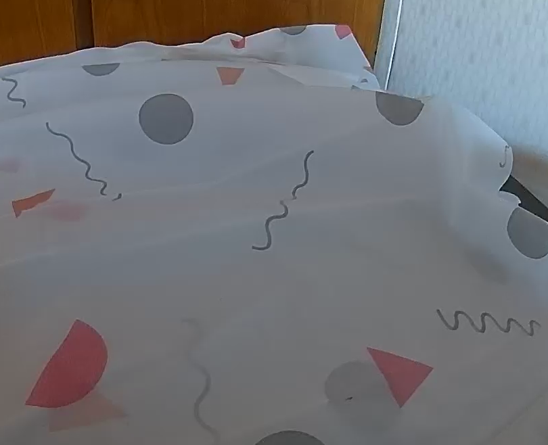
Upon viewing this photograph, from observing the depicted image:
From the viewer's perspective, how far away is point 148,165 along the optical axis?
0.742 ft

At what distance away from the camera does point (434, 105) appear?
0.233 m

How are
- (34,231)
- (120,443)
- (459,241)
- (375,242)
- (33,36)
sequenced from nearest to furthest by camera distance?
(120,443)
(34,231)
(375,242)
(459,241)
(33,36)

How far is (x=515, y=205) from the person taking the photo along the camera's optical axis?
21.2cm

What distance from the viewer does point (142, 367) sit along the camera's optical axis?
0.122 m

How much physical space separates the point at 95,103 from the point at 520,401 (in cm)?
26.3

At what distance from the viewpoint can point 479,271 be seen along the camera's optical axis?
20.9 cm

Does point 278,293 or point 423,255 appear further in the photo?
point 423,255

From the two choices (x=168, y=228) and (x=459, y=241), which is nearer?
(x=168, y=228)

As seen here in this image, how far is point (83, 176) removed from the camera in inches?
8.59

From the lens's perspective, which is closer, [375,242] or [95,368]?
[95,368]

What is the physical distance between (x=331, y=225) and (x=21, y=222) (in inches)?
5.99

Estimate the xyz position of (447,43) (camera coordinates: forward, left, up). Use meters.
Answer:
(0.460, -0.226, 0.234)

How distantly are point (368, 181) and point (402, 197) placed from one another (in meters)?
0.023

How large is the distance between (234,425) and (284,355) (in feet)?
0.108

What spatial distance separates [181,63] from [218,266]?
0.217 metres

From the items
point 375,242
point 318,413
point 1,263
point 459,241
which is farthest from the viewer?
point 459,241

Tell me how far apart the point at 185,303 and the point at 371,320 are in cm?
7.3

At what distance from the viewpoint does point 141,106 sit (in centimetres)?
22.5

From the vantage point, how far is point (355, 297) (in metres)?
0.170

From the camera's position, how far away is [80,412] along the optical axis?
10.4 cm

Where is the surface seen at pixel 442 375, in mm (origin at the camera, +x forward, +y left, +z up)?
(145, -68, -53)

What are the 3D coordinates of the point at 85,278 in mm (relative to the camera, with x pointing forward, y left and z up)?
(151, 74, -21)
